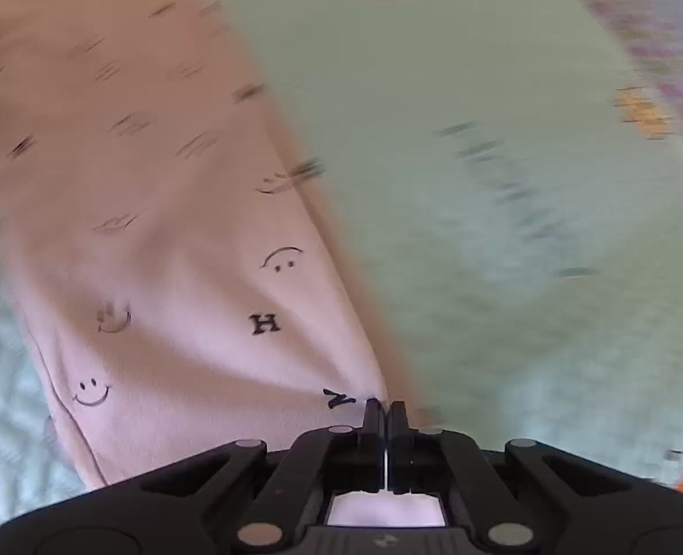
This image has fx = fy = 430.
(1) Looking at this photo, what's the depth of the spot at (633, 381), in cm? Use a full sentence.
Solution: The distance between the lens and the spot at (633, 381) is 22.4 centimetres.
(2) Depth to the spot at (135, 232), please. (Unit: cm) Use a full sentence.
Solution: The range from the camera to the spot at (135, 232) is 17.8 centimetres.
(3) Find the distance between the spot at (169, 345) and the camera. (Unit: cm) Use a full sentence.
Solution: The z-distance from the camera to the spot at (169, 345) is 16.4 centimetres.
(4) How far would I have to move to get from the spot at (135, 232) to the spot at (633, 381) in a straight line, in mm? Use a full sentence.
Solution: The actual distance between the spot at (135, 232) and the spot at (633, 381) is close to 299 millimetres.
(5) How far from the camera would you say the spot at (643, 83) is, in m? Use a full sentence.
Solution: From the lens, the spot at (643, 83) is about 0.405 metres away.
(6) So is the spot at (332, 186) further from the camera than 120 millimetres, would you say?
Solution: Yes.
